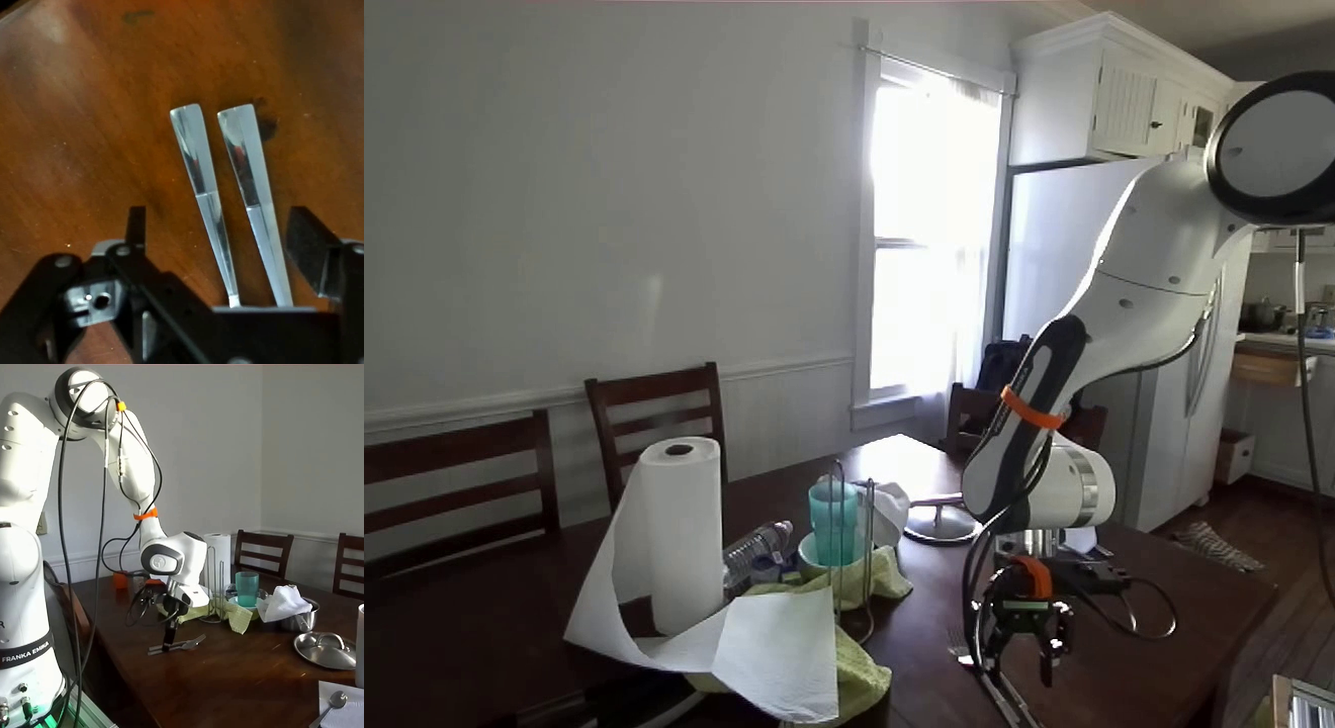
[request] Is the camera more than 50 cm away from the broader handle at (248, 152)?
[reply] No
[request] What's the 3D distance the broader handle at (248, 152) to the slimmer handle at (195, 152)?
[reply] 2.7 cm
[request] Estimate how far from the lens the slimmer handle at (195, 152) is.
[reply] 18.9 cm
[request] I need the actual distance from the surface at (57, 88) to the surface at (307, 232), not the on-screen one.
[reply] 13.2 cm
